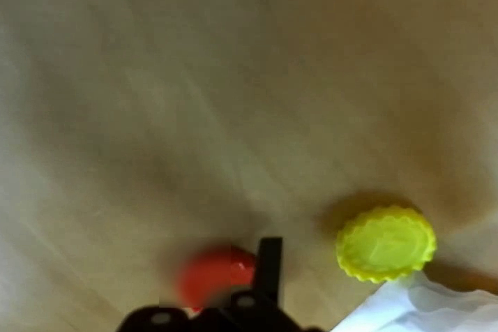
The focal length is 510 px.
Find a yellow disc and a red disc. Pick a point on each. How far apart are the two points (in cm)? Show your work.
Yellow disc: pixel (387, 238), depth ≈ 16.3 cm
Red disc: pixel (220, 268), depth ≈ 16.8 cm
Difference in the image plane ≈ 5.5 cm
Depth difference = 16.8 - 16.3 = 0.5 cm
Straight-line distance = √(difference in the image plane² + depth difference²) = √(5.5² + 0.5²) = 5.5 cm
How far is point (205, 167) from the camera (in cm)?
14.6
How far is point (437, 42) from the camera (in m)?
0.123
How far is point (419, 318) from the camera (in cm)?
18.3
